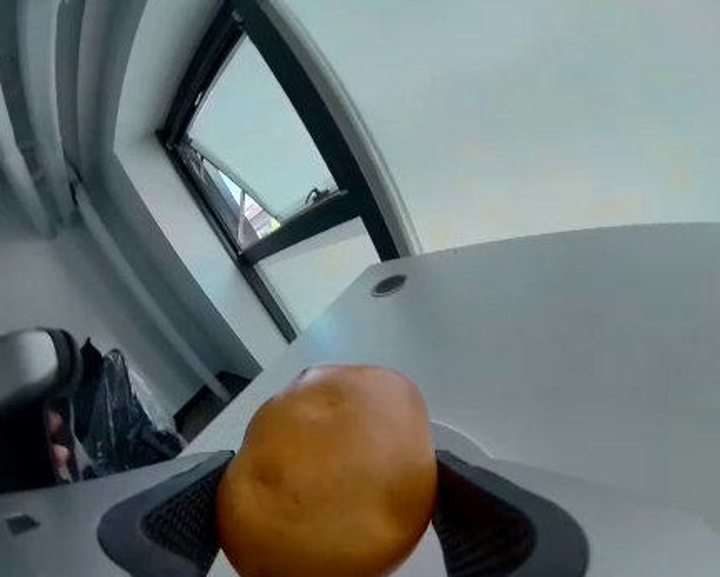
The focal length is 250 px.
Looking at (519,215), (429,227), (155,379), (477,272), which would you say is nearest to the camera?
(477,272)

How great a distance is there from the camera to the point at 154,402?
867mm

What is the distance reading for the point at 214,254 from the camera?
4.029 ft

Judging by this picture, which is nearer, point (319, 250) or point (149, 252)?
point (319, 250)

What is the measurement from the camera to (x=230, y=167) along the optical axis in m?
1.24

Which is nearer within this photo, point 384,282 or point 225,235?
point 384,282

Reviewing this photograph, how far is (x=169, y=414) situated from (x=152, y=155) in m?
1.34

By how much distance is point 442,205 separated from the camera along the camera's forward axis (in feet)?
2.50

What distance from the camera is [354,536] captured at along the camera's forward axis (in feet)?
0.18

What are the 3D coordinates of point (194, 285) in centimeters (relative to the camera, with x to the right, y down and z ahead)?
(-91.4, -3.6, 122.4)

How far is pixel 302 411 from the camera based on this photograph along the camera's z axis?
76mm

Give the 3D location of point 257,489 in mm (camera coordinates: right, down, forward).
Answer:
(-31, 63, 60)

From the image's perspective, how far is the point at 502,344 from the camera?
0.21 m

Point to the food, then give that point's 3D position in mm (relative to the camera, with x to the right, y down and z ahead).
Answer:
(332, 482), at (-7, 58, 62)

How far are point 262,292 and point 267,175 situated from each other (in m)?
0.65

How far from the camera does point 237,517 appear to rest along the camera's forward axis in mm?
54

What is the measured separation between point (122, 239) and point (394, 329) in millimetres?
2064

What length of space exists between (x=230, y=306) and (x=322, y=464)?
1.39 m
